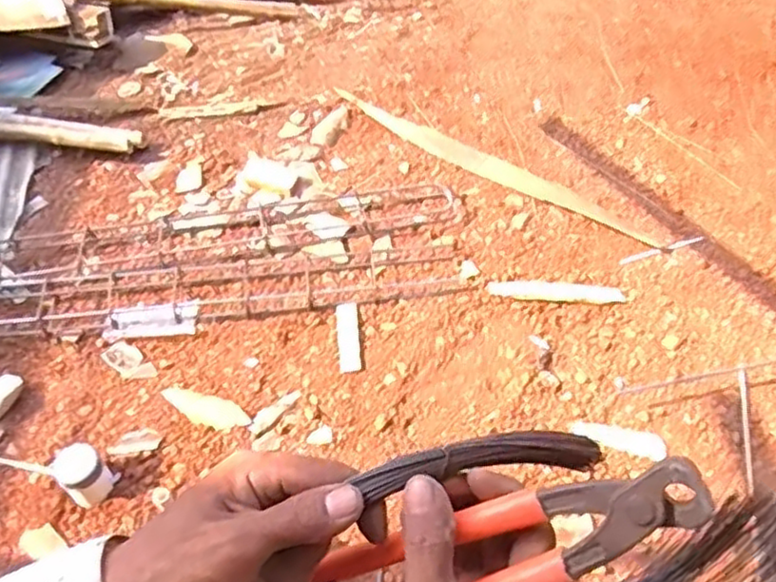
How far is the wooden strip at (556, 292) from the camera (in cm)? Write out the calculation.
Edges: (486, 288), (625, 296)
True size ≈ 38.8 cm
Size in pixels = √((625 - 486)² + (296 - 288)²) = 139 px
Focal length ≈ 690 px
Distance from the camera = focal length · true size / size in pixels = 690 · 38.8 / 139 = 192.6 cm
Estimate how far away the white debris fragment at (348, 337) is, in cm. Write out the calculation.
Edges: (346, 303), (351, 372)
True size ≈ 18.0 cm
Size in pixels = √((351 - 346)² + (372 - 303)²) = 69 px
Distance from the camera = focal length · true size / size in pixels = 690 · 18.0 / 69 = 180.0 cm
